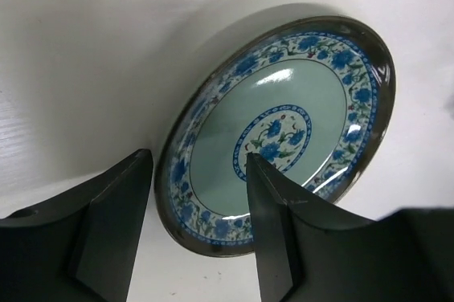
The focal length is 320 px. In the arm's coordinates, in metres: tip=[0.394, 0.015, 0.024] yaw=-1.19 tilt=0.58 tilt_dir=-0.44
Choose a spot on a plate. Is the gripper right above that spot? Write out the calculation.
Plate: at (302, 99)
Spot straight below the gripper: (190, 151)
Error right in the image ≈ 0.068 m
Error up in the image ≈ 0.014 m
Image right, in the arm's axes = (cos(yaw), sin(yaw)) = (cos(-1.19), sin(-1.19)) = (0.372, -0.928)
Image up, in the arm's axes = (-sin(yaw), cos(yaw)) = (0.928, 0.372)
Move = error right · image right + error up · image up = 0.068 · (0.372, -0.928) + 0.014 · (0.928, 0.372) = (0.038, -0.058) m
New position = tip + move = (0.394, 0.015) + (0.038, -0.058) = (0.432, -0.043) m
Length of the move = √(0.038² + (-0.058)²) = 0.069 m
Lined up (within 0.02 m)? 0.069 ≥ 0.02, so no
